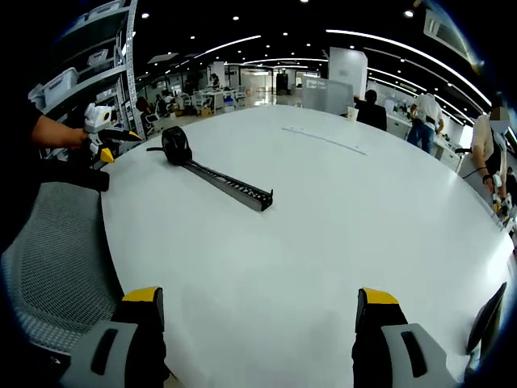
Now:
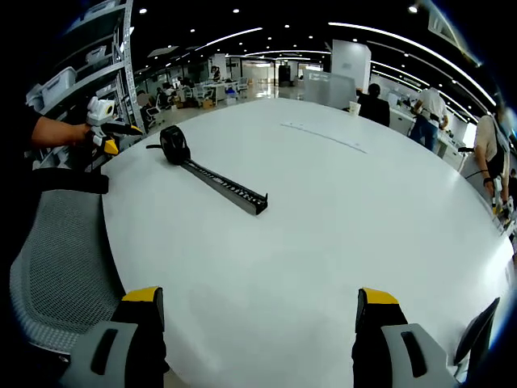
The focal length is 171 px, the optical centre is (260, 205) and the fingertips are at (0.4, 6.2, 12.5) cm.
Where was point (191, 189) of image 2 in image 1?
[194, 188]
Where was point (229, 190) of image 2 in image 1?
[233, 188]
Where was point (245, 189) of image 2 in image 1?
[250, 186]
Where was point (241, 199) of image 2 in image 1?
[246, 196]
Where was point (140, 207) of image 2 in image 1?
[140, 206]
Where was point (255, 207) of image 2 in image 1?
[260, 204]
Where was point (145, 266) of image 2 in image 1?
[144, 265]
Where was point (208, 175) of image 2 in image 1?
[211, 174]
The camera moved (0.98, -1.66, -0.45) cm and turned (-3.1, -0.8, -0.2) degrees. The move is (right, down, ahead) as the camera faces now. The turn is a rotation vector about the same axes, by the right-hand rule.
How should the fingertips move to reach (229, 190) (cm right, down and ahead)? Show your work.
In image 1: (233, 188)
Lens distortion: small
With the camera's turn undone = (233, 188) rotated by (3.1, 0.8, 0.2) degrees = (235, 179)
Disparity in y = 179 - 190 = -11 px
Pixels from centre = 179 - 205 = -26 px
Depth = (focal length · move down - pixels from centre · move ahead) / disparity = (171 · (-1.66) - (-26) · (-0.45)) / (-11) = (-283.86 - 11.7) / (-11) = -295.56 / (-11) = 26.9 cm
Right of the camera = (x - centre x) · depth / focal length = (229 - 260) · 26.9 / 171 = -4.9 cm
Down from the camera = (y - centre y) · depth / focal length = (190 - 205) · 26.9 / 171 = -2.4 cm
Offset = (right, down, depth) - fingertips = (-4.9, -2.4, 26.9) - (0.4, 6.2, 12.5) = (-5.3, -8.6, 14.4) cm
Between the fingers? no
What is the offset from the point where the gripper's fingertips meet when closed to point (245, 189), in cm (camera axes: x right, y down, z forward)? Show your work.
In image 1: (250, 186)
Lens distortion: small
With the camera's turn undone = (250, 186) rotated by (3.1, 0.8, 0.2) degrees = (252, 177)
Disparity in y = 177 - 189 = -12 px
Pixels from centre = 177 - 205 = -28 px
Depth = (focal length · move down - pixels from centre · move ahead) / disparity = (171 · (-1.66) - (-28) · (-0.45)) / (-12) = (-283.86 - 12.6) / (-12) = -296.46 / (-12) = 24.7 cm
Right of the camera = (x - centre x) · depth / focal length = (245 - 260) · 24.7 / 171 = -2.2 cm
Down from the camera = (y - centre y) · depth / focal length = (189 - 205) · 24.7 / 171 = -2.3 cm
Offset = (right, down, depth) - fingertips = (-2.2, -2.3, 24.7) - (0.4, 6.2, 12.5) = (-2.6, -8.5, 12.2) cm
Between the fingers? no
